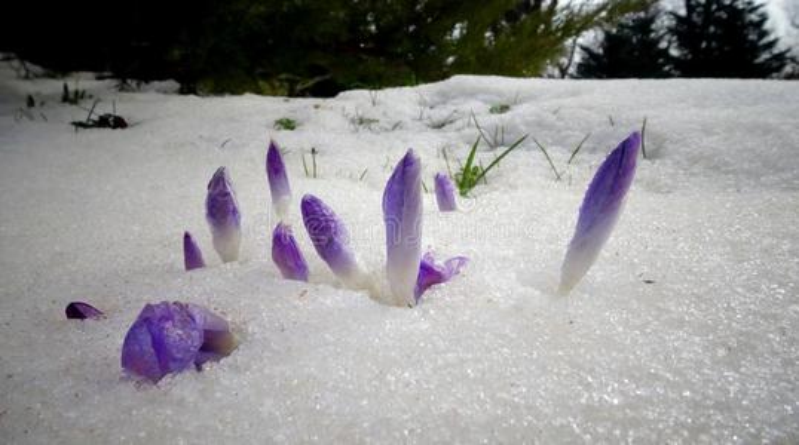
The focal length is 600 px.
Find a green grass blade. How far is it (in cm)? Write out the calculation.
Pixel: (501, 157)
Endpoints: (475, 180), (526, 135)
Apparent size = √((526 - 475)² + (180 - 135)²) = 68 px
Actual size ≈ 3.3 cm
Distance = focal length · actual size / apparent size = 600 · 3.3 / 68 = 29.1 cm
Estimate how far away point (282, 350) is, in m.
0.137
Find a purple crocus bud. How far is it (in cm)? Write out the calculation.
Pixel: (599, 211)
Endpoints: (563, 294), (634, 132)
Apparent size = √((634 - 563)² + (294 - 132)²) = 177 px
Actual size ≈ 4.4 cm
Distance = focal length · actual size / apparent size = 600 · 4.4 / 177 = 14.9 cm
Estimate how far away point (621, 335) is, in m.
0.135
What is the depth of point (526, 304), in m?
0.147
